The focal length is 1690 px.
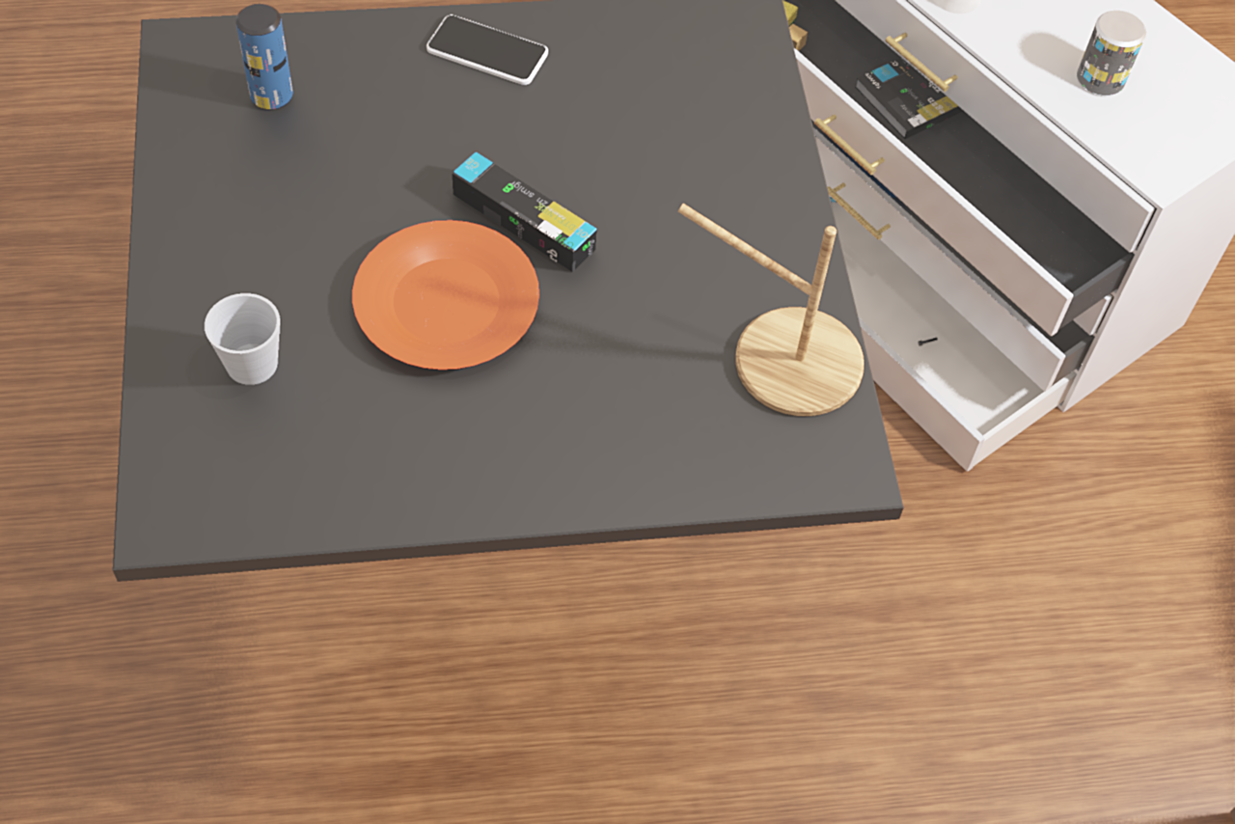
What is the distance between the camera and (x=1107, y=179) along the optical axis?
2460 millimetres

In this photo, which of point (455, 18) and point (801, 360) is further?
point (455, 18)

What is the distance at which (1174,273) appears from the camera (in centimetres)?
269.7

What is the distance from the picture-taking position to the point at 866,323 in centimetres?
292.9

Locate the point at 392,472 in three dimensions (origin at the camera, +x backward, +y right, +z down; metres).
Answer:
(-1.828, -0.244, 0.065)

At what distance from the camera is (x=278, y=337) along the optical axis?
1847mm

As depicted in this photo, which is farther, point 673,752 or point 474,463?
point 673,752

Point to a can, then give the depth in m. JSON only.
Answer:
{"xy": [264, 56], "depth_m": 2.026}

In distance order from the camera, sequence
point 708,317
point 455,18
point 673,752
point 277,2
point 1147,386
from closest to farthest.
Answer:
1. point 708,317
2. point 455,18
3. point 673,752
4. point 1147,386
5. point 277,2

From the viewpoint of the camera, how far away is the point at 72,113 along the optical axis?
122.96 inches

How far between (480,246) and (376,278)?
0.128m

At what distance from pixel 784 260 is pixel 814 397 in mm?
207

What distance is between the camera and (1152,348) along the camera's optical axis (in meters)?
2.942

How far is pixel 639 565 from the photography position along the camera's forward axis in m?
2.662

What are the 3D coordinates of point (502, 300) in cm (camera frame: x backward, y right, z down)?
(-195.5, -13.4, -12.9)

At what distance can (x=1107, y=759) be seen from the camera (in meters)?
2.520

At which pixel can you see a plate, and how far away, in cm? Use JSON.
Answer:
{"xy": [446, 294], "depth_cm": 195.7}

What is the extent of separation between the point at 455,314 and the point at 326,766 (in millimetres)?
847

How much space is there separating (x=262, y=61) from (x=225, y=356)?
417 mm
